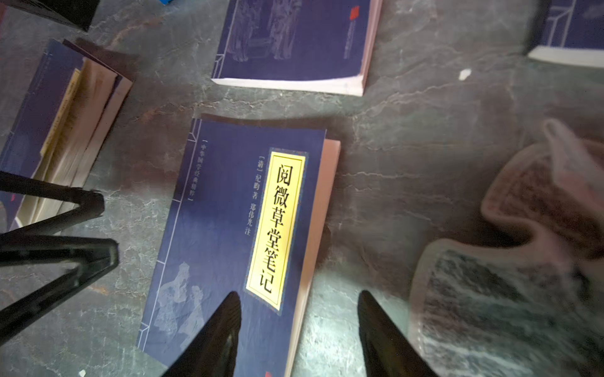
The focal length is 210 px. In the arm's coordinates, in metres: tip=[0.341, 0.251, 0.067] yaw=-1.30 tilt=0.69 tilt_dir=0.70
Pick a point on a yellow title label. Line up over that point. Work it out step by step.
Yellow title label: at (267, 271)
Going straight down, the gripper lands at: (325, 276)
Gap right in the image ≈ -0.039 m
Gap up in the image ≈ 0.002 m
Image right, in the arm's axes = (cos(yaw), sin(yaw)) = (cos(-1.30), sin(-1.30)) = (0.267, -0.964)
Image up, in the arm's axes = (-sin(yaw), cos(yaw)) = (0.964, 0.267)
Move = gap right × image right + gap up × image up = -0.039 × (0.267, -0.964) + 0.002 × (0.964, 0.267) = (-0.008, 0.038) m
Goal = tip + move = (0.341, 0.251) + (-0.008, 0.038) = (0.333, 0.289) m
Distance to move = √((-0.008)² + 0.038²) = 0.039 m
Lined up before the move (within 0.02 m)? 0.039 ≥ 0.02, so no
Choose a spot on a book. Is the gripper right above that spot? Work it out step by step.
Book: at (294, 45)
Going straight down, the gripper lands at: (325, 276)
Gap right in the image ≈ -0.017 m
Gap up in the image ≈ 0.157 m
Image right, in the arm's axes = (cos(yaw), sin(yaw)) = (cos(-1.30), sin(-1.30)) = (0.267, -0.964)
Image up, in the arm's axes = (-sin(yaw), cos(yaw)) = (0.964, 0.267)
Move = gap right × image right + gap up × image up = -0.017 × (0.267, -0.964) + 0.157 × (0.964, 0.267) = (0.147, 0.058) m
Goal = tip + move = (0.341, 0.251) + (0.147, 0.058) = (0.488, 0.309) m
Distance to move = √(0.147² + 0.058²) = 0.158 m
Lined up (within 0.02 m)? 0.158 ≥ 0.02, so no
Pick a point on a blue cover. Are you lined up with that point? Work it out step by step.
Blue cover: at (55, 60)
Going straight down, the gripper lands at: (325, 276)
Gap right in the image ≈ -0.311 m
Gap up in the image ≈ 0.208 m
Image right, in the arm's axes = (cos(yaw), sin(yaw)) = (cos(-1.30), sin(-1.30)) = (0.267, -0.964)
Image up, in the arm's axes = (-sin(yaw), cos(yaw)) = (0.964, 0.267)
Move = gap right × image right + gap up × image up = -0.311 × (0.267, -0.964) + 0.208 × (0.964, 0.267) = (0.117, 0.355) m
Goal = tip + move = (0.341, 0.251) + (0.117, 0.355) = (0.458, 0.606) m
Distance to move = √(0.117² + 0.355²) = 0.374 m
Lined up (within 0.02 m)? 0.374 ≥ 0.02, so no
